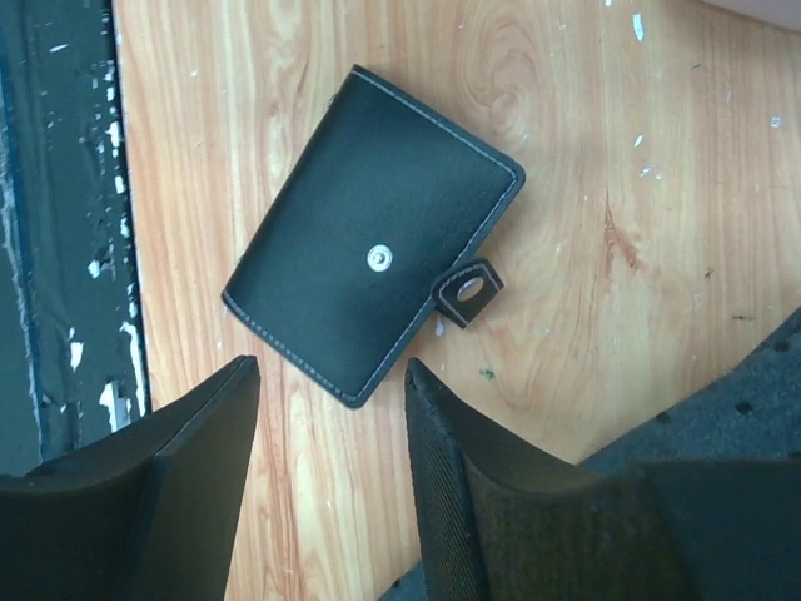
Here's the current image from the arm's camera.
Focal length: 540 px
**Question:** Estimate how much forward motion is left before the fingertips come level with the card holder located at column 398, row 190. Answer in a sentence.
**Answer:** The approach-axis offset between the TCP and the card holder is 6.9 cm.

**Question:** Camera view: the card holder left or right of the gripper? Answer in a sentence.
**Answer:** From the hand's current position, the card holder is to the right.

